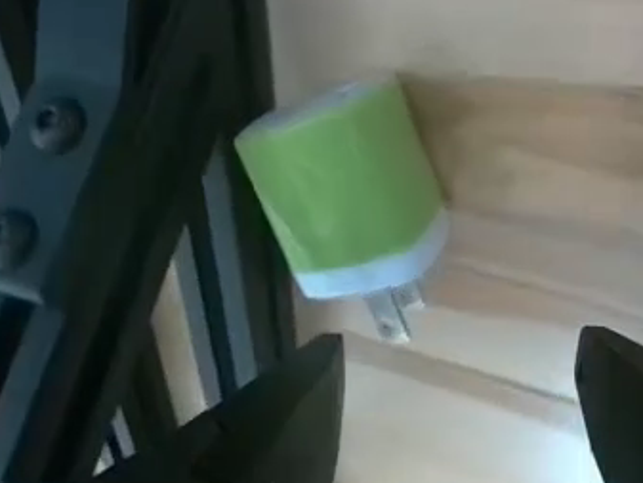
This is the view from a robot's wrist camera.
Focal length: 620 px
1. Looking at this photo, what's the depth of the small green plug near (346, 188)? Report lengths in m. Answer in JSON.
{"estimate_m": 0.121}
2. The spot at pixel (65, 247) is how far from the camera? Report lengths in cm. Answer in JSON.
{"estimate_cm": 11.8}
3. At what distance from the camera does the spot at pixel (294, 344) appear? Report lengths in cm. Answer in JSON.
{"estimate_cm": 19.7}
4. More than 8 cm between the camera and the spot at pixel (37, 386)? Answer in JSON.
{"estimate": true}
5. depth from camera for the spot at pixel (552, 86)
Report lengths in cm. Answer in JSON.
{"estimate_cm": 11.7}
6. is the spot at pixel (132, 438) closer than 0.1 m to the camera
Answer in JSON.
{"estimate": false}
